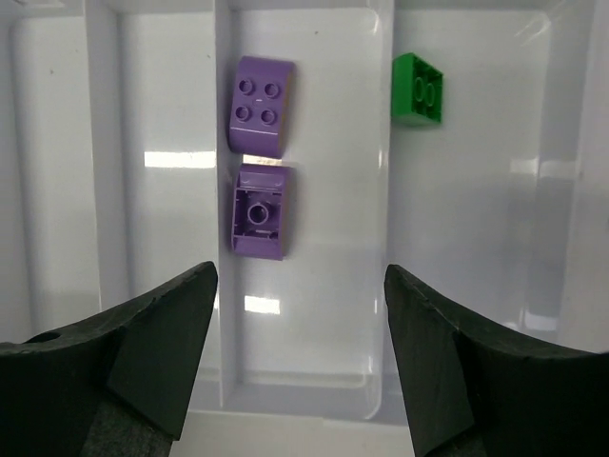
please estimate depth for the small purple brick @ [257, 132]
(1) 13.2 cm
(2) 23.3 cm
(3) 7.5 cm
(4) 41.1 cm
2
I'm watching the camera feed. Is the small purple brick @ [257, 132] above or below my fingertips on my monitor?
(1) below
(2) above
2
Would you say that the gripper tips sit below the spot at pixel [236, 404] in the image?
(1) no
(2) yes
1
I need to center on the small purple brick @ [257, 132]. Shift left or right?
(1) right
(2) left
2
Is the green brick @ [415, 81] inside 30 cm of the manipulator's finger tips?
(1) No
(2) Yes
2
